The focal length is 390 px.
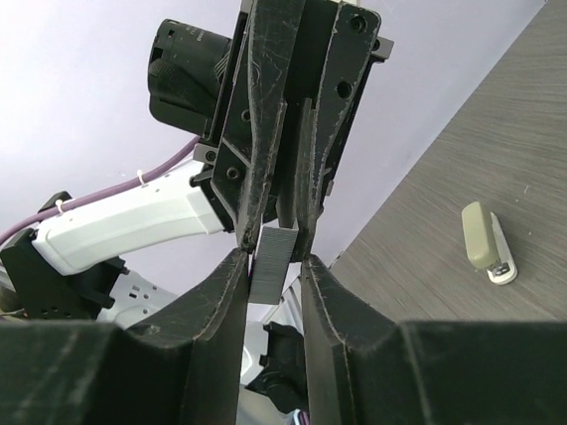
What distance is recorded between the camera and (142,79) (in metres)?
0.622

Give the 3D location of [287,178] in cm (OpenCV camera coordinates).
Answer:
(0.2, -1.4, 15.7)

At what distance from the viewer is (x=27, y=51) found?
57.9 centimetres

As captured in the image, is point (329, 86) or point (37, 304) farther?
point (37, 304)

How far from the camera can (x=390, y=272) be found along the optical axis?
1.962 feet

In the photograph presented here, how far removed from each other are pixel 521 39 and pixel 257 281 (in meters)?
0.723

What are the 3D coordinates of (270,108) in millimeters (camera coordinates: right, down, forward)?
(-5, -42, 157)

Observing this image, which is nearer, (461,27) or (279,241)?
(279,241)

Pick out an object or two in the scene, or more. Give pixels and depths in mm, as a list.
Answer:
- strip (280, 242): 131 mm

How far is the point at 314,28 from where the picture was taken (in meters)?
0.173

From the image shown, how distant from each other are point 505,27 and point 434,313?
0.558 meters

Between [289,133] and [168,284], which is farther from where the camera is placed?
[168,284]

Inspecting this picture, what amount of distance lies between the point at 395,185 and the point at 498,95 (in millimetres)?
244

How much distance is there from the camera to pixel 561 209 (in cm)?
42.4

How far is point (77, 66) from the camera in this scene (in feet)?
1.963

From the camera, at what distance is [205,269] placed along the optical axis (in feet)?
2.613

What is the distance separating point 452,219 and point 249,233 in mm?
485

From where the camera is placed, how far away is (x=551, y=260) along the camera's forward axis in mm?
402
